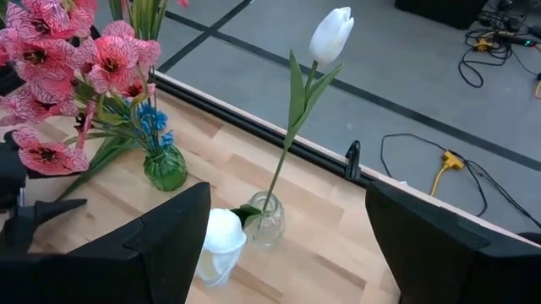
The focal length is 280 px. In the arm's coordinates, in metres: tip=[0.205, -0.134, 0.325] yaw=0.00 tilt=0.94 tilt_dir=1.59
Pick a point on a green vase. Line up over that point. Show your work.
Green vase: pixel (164, 165)
Where the gripper would land: (281, 291)
Error right in the picture ≈ -0.184 m
Error up in the picture ≈ 0.175 m
Picture right, in the arm's axes = (cos(yaw), sin(yaw)) = (cos(0.00), sin(0.00)) = (1.000, 0.000)
Picture up, in the arm's axes = (-sin(yaw), cos(yaw)) = (0.000, 1.000)
Move = error right · picture right + error up · picture up = -0.184 · (1.000, 0.000) + 0.175 · (0.000, 1.000) = (-0.184, 0.175) m
New position = tip + move = (0.205, -0.134) + (-0.184, 0.175) = (0.021, 0.041) m
Length of the move = √((-0.184)² + 0.175²) = 0.254 m
Lined up before moving (within 0.02 m)? 0.254 ≥ 0.02, so no
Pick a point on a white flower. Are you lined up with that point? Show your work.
White flower: pixel (331, 34)
Where the gripper would land: (281, 291)
Error right in the picture ≈ 0.039 m
Error up in the picture ≈ 0.150 m
Picture right, in the arm's axes = (cos(yaw), sin(yaw)) = (cos(0.00), sin(0.00)) = (1.000, 0.000)
Picture up, in the arm's axes = (-sin(yaw), cos(yaw)) = (0.000, 1.000)
Move = error right · picture right + error up · picture up = 0.039 · (1.000, 0.000) + 0.150 · (0.000, 1.000) = (0.039, 0.150) m
New position = tip + move = (0.205, -0.134) + (0.039, 0.150) = (0.244, 0.016) m
Length of the move = √(0.039² + 0.150²) = 0.155 m
Lined up (within 0.02 m)? 0.155 ≥ 0.02, so no
